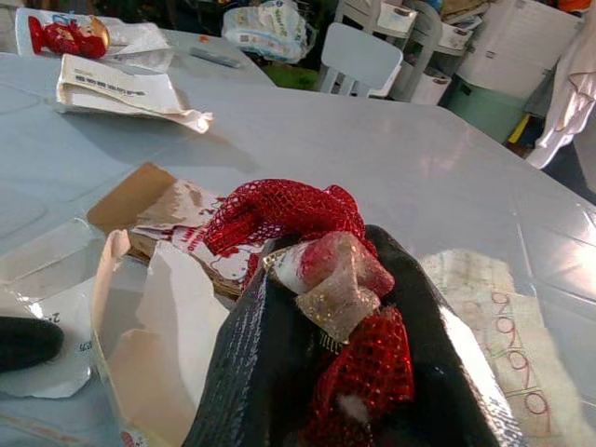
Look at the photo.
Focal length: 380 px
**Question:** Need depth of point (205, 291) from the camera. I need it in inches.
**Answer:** about 7.3 inches

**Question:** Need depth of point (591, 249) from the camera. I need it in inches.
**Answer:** about 16.7 inches

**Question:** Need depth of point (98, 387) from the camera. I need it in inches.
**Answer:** about 6.2 inches

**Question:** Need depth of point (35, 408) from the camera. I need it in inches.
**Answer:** about 5.7 inches

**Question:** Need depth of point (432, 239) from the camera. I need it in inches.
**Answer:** about 13.2 inches

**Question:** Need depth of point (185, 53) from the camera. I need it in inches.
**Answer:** about 50.8 inches

